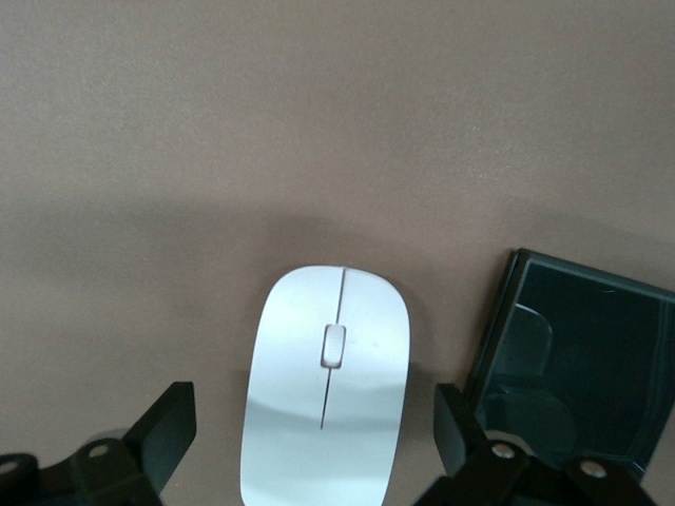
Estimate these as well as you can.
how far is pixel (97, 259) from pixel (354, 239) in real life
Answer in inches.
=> Roughly 4.1 in in a straight line.
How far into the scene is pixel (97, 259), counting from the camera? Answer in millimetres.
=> 163 mm.
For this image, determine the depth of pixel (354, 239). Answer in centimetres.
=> I'd estimate 16.0 cm.
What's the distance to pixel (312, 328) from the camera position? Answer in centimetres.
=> Roughly 14.2 cm from the viewpoint.
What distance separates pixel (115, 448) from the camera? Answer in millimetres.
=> The camera is 108 mm from pixel (115, 448).
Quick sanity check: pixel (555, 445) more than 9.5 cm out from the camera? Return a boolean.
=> true
